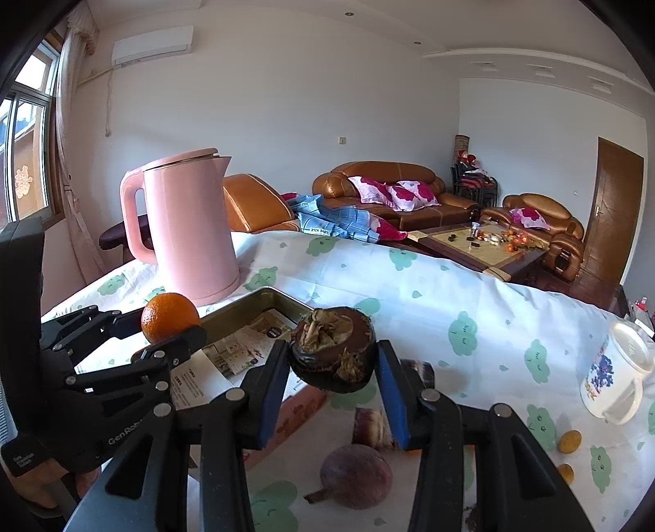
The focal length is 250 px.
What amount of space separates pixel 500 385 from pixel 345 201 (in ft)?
7.34

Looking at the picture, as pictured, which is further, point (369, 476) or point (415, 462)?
point (415, 462)

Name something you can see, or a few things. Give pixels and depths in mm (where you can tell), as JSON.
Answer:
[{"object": "dark brown water chestnut", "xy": [334, 352]}, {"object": "white mug", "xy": [618, 376]}, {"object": "tin", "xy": [246, 311], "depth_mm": 306}, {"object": "purple round fruit", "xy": [356, 475], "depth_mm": 121}]

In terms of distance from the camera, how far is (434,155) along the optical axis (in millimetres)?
3419

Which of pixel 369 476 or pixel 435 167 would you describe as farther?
pixel 435 167

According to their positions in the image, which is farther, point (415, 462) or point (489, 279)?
point (489, 279)

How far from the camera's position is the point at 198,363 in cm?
25.0

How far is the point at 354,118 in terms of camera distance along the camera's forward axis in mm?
2552

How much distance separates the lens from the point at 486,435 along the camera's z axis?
5.7 cm

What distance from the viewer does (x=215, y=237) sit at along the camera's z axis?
0.34 m

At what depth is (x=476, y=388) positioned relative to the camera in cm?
22.5

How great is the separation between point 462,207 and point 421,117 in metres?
1.53

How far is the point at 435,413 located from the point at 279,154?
270.2cm

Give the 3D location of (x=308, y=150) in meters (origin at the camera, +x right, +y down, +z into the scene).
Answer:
(-0.246, -1.434, 2.466)

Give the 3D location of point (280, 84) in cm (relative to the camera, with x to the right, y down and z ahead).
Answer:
(-51.9, -202.9, 196.0)

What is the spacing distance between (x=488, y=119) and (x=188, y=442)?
4849 mm

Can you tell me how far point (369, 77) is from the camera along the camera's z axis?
2366mm

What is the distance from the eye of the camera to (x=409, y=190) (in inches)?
106.30
